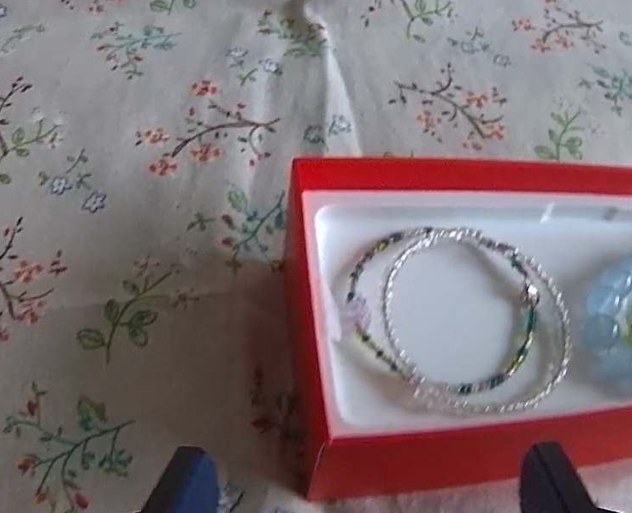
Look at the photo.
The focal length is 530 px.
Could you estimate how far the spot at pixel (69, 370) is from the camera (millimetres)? 204
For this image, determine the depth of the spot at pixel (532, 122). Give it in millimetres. 290
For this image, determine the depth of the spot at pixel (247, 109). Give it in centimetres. 27.3
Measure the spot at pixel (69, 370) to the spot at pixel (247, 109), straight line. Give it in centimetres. 13.6
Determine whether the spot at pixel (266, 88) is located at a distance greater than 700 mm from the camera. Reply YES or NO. NO.
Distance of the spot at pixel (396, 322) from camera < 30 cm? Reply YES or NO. YES.
